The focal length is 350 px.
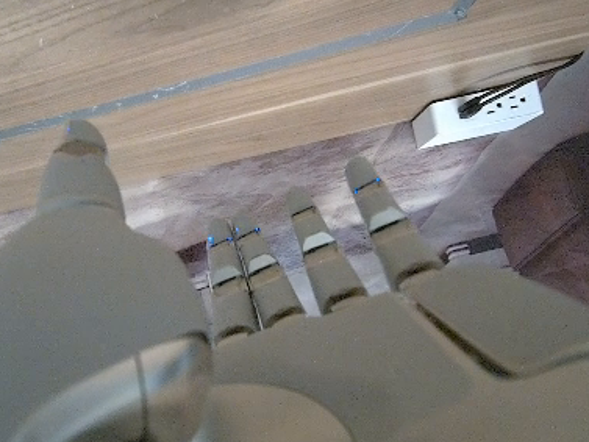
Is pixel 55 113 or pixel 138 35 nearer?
pixel 138 35

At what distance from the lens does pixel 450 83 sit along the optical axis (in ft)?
1.624

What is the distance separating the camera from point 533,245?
58.8 cm

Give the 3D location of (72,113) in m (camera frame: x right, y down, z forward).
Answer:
(-0.218, -0.098, 0.309)

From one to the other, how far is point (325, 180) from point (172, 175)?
0.849ft

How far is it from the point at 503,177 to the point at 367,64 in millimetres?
342

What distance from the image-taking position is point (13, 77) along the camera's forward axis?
23.9 cm

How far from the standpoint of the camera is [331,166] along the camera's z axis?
0.591 meters

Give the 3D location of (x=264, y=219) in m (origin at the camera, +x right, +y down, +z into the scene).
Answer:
(-0.052, -0.001, 0.561)

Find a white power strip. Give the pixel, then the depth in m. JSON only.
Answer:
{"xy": [488, 113], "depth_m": 0.541}

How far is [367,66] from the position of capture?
0.386 m

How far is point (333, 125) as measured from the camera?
54.0 centimetres

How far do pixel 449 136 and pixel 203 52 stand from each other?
0.407m

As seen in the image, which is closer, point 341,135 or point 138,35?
point 138,35

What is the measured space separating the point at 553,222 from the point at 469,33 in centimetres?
34.4

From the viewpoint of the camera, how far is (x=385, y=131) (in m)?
0.605

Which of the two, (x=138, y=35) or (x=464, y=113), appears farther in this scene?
(x=464, y=113)

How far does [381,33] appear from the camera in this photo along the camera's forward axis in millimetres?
333
